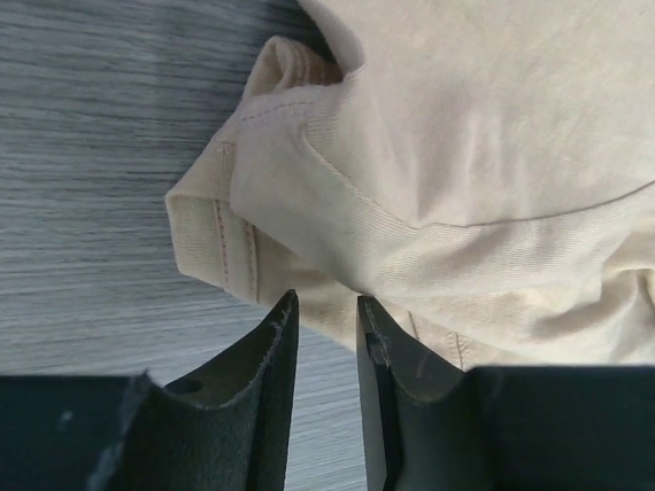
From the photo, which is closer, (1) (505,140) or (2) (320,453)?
(1) (505,140)

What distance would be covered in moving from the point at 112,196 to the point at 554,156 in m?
0.146

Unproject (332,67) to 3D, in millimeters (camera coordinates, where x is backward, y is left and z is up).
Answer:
(-139, -2, 55)

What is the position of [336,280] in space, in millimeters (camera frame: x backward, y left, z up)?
(-148, -3, -12)

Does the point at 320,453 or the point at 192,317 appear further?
the point at 320,453

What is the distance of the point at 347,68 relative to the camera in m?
0.133

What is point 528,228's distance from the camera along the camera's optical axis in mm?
153

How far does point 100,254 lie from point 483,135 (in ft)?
0.420

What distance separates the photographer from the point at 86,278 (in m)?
0.139

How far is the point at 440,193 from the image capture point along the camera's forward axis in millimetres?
144

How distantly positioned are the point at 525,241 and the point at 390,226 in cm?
5.4

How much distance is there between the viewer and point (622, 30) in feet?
0.484

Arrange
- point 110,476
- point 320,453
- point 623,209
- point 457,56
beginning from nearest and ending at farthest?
point 110,476 < point 457,56 < point 623,209 < point 320,453

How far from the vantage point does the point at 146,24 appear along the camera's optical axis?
0.396ft

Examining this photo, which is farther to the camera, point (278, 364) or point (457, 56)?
point (457, 56)

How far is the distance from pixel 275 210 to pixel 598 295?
0.155 metres

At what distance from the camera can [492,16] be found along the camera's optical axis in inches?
5.63

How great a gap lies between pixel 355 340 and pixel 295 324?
39 mm

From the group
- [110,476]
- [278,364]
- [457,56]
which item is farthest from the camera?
[457,56]

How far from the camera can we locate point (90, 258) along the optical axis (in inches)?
5.41

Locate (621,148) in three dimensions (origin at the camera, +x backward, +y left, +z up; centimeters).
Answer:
(-16.2, -10.8, 3.6)

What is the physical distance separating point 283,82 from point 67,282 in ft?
0.290

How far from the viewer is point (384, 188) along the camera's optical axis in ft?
0.413
